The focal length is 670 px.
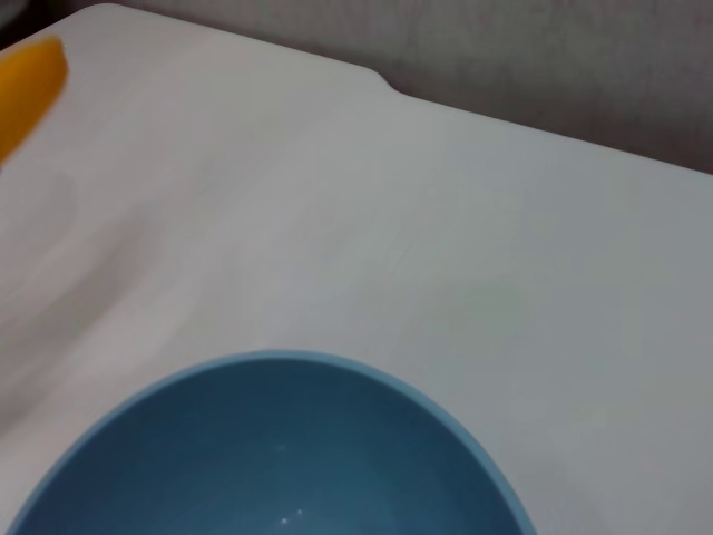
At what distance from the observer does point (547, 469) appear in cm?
30.9

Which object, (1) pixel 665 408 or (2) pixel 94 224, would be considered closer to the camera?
(1) pixel 665 408

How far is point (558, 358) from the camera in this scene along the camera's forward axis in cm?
35.5

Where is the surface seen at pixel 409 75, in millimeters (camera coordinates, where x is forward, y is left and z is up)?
(603, -40, 173)

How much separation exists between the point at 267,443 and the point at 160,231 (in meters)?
0.234

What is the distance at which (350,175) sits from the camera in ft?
1.634

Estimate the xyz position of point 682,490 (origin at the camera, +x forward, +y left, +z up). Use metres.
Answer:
(0.296, -0.138, -0.096)

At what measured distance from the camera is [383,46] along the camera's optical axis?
0.601 metres

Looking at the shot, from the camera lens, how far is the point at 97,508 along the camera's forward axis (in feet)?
0.853

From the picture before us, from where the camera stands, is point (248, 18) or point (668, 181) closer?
point (668, 181)

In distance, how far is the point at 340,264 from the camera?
42.6cm

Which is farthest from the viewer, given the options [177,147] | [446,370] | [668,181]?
[177,147]

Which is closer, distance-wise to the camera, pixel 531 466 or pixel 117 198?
pixel 531 466

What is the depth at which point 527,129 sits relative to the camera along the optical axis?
518mm

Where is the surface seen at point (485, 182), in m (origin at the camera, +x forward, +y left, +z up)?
(0.474, -0.085, 0.061)

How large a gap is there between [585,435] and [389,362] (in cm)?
10.4

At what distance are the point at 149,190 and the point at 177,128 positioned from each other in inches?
3.42

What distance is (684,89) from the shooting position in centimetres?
45.5

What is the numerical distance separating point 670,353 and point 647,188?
0.141 meters

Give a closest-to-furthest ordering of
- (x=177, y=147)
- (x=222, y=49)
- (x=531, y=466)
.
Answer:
(x=531, y=466) < (x=177, y=147) < (x=222, y=49)

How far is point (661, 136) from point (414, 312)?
0.240m

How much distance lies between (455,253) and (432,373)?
0.096m

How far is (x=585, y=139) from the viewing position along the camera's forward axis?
0.529 m
